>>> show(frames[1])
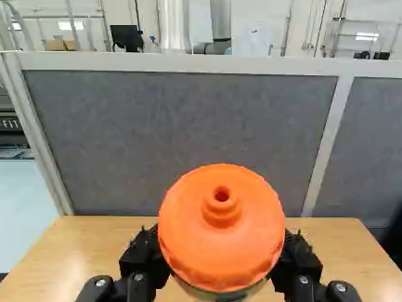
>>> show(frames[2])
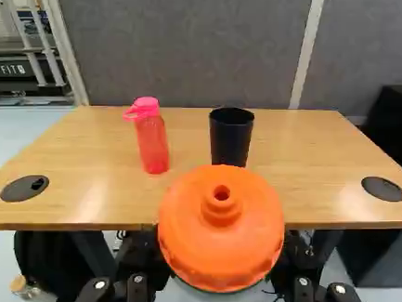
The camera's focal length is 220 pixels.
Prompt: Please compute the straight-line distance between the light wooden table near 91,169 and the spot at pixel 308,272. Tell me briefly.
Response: About 58.4 cm.

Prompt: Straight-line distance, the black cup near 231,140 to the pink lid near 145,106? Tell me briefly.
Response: I get 19.9 cm.

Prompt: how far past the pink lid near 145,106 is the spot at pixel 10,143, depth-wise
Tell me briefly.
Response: Around 173.3 cm deeper.

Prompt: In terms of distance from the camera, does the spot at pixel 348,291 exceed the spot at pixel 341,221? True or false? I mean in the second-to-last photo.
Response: false

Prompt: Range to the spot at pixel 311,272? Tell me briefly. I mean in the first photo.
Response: Close to 11.7 cm.

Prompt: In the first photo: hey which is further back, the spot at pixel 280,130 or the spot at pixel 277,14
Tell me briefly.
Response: That would be the spot at pixel 277,14.

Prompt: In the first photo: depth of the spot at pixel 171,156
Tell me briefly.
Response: It's 71.2 cm away.

